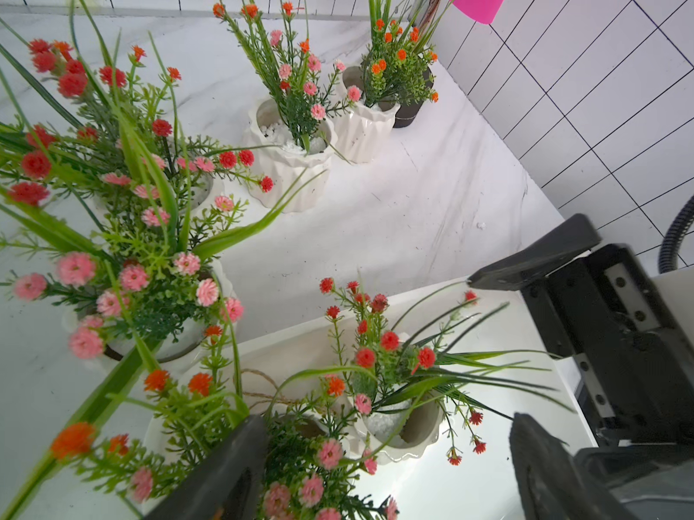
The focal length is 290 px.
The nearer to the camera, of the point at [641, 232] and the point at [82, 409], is the point at [82, 409].
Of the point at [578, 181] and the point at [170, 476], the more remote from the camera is the point at [578, 181].
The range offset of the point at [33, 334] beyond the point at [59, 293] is 94 mm.
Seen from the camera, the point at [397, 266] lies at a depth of 366 mm.
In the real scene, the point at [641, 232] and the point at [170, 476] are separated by 759 mm, point to point.
